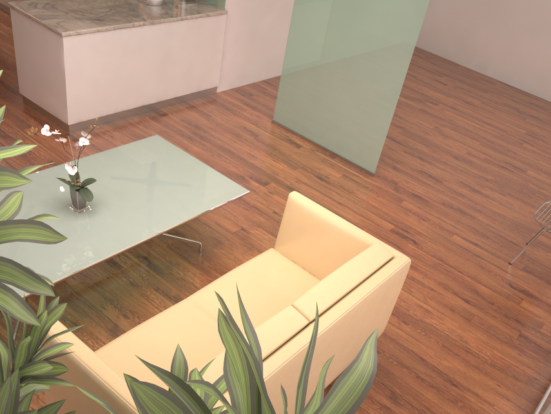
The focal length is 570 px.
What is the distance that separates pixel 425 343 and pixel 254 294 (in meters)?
1.32

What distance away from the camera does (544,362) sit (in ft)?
12.5

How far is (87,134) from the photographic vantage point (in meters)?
3.21

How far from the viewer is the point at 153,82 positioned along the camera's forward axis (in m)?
5.78

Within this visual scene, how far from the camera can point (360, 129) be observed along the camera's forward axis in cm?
558

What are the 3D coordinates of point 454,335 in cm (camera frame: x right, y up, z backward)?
(125, -89, -389)

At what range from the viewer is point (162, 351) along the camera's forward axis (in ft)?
9.12

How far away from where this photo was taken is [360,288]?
113 inches

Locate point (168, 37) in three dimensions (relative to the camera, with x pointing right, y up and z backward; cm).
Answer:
(-102, 160, -568)

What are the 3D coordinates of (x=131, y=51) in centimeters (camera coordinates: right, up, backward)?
(-130, 140, -541)

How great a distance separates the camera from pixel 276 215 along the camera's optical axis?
15.6ft

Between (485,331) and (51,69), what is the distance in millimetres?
4129

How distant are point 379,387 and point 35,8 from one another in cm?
423

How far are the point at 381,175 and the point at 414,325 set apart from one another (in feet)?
6.99

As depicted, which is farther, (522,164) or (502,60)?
(502,60)

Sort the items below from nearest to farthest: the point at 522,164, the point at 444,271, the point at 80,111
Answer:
the point at 444,271
the point at 80,111
the point at 522,164

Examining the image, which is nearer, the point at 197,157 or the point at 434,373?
the point at 434,373

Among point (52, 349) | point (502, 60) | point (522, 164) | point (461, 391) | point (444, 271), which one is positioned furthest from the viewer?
point (502, 60)

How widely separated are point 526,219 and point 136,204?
12.5 feet

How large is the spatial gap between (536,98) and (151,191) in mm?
6927

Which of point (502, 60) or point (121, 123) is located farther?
point (502, 60)

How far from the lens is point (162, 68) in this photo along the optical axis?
5.79 meters

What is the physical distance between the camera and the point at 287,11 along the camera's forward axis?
275 inches
